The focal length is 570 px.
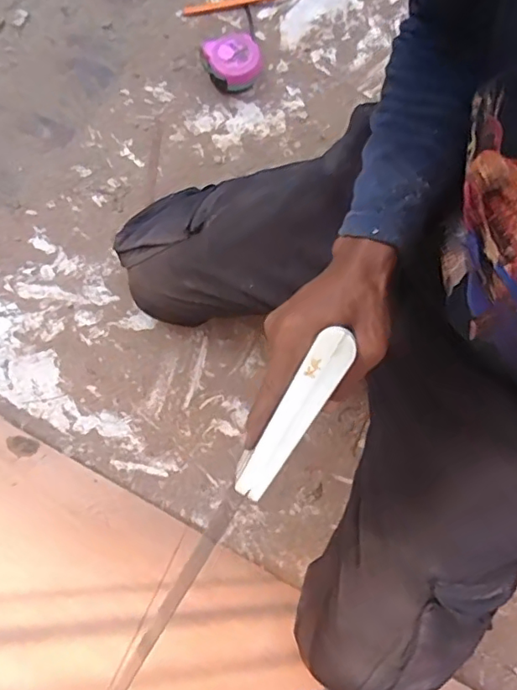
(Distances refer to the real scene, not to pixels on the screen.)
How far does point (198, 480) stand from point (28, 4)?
767 millimetres

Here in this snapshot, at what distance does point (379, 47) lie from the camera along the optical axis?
2.922 feet

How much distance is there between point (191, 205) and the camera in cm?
66.5

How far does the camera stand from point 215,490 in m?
0.747

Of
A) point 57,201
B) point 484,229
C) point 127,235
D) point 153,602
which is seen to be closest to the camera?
point 484,229

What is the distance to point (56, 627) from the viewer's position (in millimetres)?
522

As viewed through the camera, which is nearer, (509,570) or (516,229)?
(516,229)

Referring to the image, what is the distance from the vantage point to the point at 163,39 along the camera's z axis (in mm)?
865

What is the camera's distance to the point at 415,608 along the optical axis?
20.92 inches

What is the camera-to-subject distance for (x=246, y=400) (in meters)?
0.774

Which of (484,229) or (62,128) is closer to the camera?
(484,229)

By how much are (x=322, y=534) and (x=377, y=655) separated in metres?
0.209

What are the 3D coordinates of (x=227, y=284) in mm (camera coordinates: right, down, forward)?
(-36, -67, 636)

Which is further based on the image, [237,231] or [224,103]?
[224,103]

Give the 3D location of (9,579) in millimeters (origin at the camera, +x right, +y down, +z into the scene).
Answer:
(-242, 228, 539)

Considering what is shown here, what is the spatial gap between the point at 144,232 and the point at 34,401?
27.5 cm

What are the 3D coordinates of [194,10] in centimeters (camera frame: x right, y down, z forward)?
(-10.1, -52.4, 88.0)

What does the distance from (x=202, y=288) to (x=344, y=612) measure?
36.7 centimetres

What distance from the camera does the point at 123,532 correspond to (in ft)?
2.152

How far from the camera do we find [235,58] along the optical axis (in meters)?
0.822

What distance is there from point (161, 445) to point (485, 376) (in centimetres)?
42.2

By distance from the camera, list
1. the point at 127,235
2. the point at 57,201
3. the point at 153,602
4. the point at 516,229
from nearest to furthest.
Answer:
the point at 516,229 < the point at 153,602 < the point at 127,235 < the point at 57,201

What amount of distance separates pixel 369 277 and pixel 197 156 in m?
0.516
